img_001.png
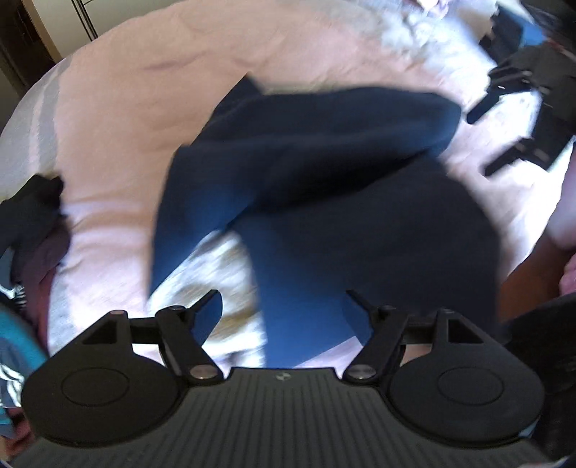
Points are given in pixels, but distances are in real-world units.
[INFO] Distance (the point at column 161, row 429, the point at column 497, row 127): 0.53 metres.
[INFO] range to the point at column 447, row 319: 0.08 metres.
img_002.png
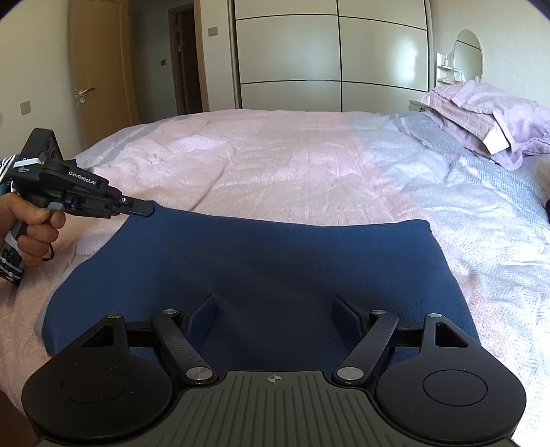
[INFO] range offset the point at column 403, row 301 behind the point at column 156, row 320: 0.06 metres.
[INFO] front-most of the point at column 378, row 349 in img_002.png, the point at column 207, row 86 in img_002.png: The point at column 378, row 349 in img_002.png.
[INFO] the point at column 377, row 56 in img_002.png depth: 1.61 metres.
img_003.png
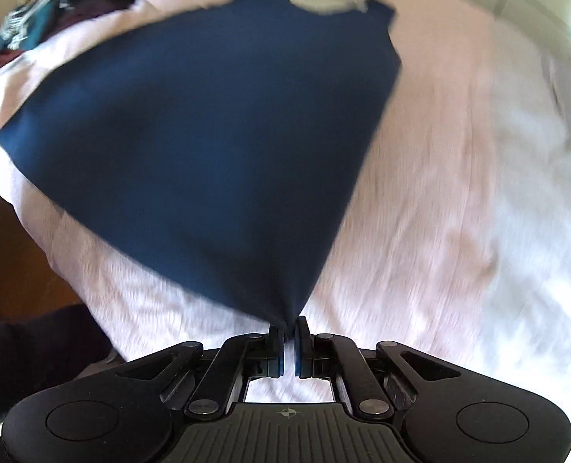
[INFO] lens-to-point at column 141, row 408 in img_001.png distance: 0.05 metres.
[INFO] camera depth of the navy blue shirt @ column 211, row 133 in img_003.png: 0.22 metres.
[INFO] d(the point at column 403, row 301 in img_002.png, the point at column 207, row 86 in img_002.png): 2.28 metres.
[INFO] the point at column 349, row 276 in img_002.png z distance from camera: 0.17 metres.
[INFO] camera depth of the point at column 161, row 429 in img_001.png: 0.04 metres.
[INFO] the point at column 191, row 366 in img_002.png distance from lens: 0.06 metres.
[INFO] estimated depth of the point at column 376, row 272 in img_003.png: 0.18 metres.
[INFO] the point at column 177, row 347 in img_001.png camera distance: 0.07 metres.
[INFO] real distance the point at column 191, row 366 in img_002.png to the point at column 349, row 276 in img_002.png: 0.13 metres.
